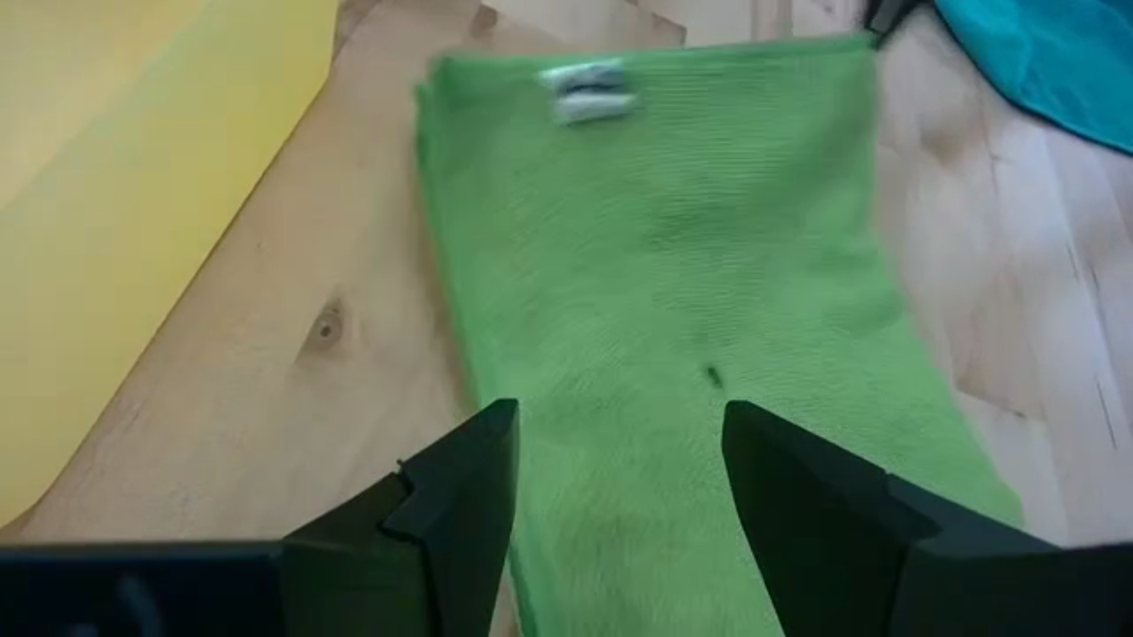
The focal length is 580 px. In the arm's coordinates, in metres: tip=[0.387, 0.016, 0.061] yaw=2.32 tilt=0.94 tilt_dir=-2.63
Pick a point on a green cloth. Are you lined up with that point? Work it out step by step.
Green cloth: at (666, 275)
Spot straight below the gripper: (548, 495)
Gap right in the picture ≈ 0.033 m
Gap up in the picture ≈ 0.068 m
Picture right, in the arm's axes = (cos(yaw), sin(yaw)) = (cos(2.32), sin(2.32)) = (-0.681, 0.732)
Picture up, in the arm's axes = (-sin(yaw), cos(yaw)) = (-0.732, -0.681)
Move = gap right × picture right + gap up × picture up = 0.033 × (-0.681, 0.732) + 0.068 × (-0.732, -0.681) = (-0.072, -0.022) m
New position = tip + move = (0.387, 0.016) + (-0.072, -0.022) = (0.315, -0.006) m
Length of the move = √((-0.072)² + (-0.022)²) = 0.075 m
Lined up (within 0.02 m)? 0.075 ≥ 0.02, so no
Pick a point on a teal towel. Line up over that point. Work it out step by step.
Teal towel: at (1048, 46)
Spot straight below the gripper: (548, 495)
Gap right in the picture ≈ 0.314 m
Gap up in the picture ≈ 0.298 m
Picture right, in the arm's axes = (cos(yaw), sin(yaw)) = (cos(2.32), sin(2.32)) = (-0.681, 0.732)
Picture up, in the arm's axes = (-sin(yaw), cos(yaw)) = (-0.732, -0.681)
Move = gap right × picture right + gap up × picture up = 0.314 × (-0.681, 0.732) + 0.298 × (-0.732, -0.681) = (-0.432, 0.027) m
New position = tip + move = (0.387, 0.016) + (-0.432, 0.027) = (-0.045, 0.043) m
Length of the move = √((-0.432)² + 0.027²) = 0.433 m
Lined up to begin with (within 0.02 m)? 0.433 ≥ 0.02, so no
